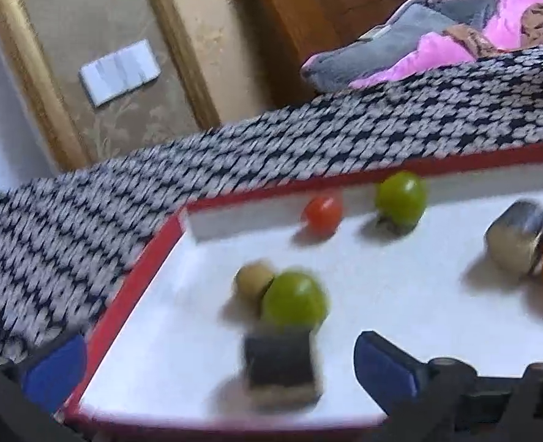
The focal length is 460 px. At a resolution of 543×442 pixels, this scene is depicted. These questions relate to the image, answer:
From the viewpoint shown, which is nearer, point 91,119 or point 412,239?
point 412,239

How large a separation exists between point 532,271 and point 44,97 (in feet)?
2.915

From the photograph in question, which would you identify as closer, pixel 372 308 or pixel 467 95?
pixel 372 308

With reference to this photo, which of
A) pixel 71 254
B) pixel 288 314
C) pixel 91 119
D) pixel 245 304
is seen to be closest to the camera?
pixel 288 314

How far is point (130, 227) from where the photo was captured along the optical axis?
1.429 feet

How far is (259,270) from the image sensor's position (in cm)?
26.4

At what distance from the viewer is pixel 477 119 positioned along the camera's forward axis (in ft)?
1.384

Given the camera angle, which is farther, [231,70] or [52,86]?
[231,70]

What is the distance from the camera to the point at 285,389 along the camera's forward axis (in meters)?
0.190

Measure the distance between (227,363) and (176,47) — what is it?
93.1 centimetres

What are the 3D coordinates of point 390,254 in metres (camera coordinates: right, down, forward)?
(0.075, 0.021, 0.281)

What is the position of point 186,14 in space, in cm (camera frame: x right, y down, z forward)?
(-20.5, -52.2, 105.6)

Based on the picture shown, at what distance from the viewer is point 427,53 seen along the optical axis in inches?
36.71

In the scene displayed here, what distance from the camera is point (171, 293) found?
0.303 m

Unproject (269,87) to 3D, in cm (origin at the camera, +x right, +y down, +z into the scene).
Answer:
(-0.1, -37.9, 126.4)

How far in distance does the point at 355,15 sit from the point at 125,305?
1.308m

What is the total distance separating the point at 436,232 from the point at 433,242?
0.011m

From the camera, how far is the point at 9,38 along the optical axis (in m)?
0.745

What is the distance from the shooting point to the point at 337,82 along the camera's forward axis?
1.097m

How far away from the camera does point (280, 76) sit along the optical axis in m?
1.219

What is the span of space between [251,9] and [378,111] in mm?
840

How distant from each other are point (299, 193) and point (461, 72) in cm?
36.1

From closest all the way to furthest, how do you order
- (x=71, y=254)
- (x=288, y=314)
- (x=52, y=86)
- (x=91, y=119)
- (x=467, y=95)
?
(x=288, y=314) → (x=71, y=254) → (x=467, y=95) → (x=52, y=86) → (x=91, y=119)
